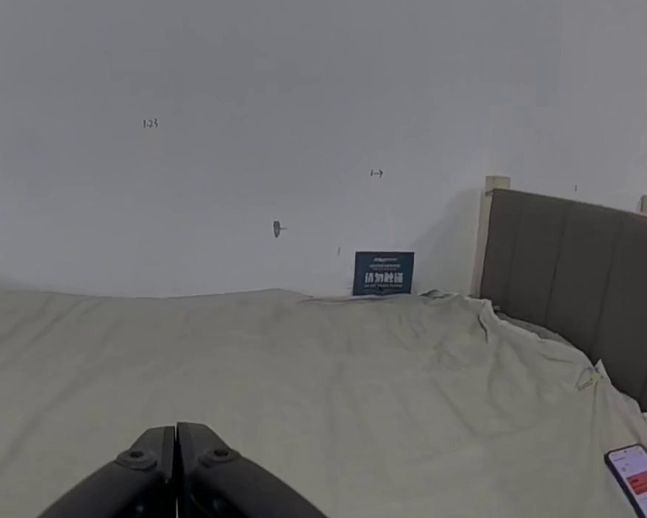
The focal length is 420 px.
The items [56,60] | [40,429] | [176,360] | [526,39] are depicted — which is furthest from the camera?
[526,39]

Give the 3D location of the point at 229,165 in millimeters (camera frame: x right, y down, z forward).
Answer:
(-238, -244, 1054)

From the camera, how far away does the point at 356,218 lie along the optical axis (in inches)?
45.35

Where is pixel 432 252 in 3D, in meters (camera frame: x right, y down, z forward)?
(0.321, -0.019, 1.218)

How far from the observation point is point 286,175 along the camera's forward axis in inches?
42.91

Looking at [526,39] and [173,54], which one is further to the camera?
[526,39]

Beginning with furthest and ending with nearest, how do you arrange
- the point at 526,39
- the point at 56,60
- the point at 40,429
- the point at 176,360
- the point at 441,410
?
the point at 526,39 → the point at 56,60 → the point at 176,360 → the point at 441,410 → the point at 40,429

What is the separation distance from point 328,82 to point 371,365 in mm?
725

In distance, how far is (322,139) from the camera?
3.569 ft

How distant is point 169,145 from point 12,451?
2.760 ft

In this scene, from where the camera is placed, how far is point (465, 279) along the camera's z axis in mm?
1259

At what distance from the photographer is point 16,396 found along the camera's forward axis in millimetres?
476

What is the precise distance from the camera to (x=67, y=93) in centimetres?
91.8

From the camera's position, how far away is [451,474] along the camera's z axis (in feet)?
1.537

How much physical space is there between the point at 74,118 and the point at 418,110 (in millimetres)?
949

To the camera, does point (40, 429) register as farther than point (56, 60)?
No

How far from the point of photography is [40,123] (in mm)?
918

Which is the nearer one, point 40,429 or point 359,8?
point 40,429

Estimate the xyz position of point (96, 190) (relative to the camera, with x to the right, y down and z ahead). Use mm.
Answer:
(-600, -187, 993)

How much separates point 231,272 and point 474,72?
36.00 inches

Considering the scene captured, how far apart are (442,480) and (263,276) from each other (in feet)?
2.552

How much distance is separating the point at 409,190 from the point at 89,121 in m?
0.898

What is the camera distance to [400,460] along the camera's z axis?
0.492 metres
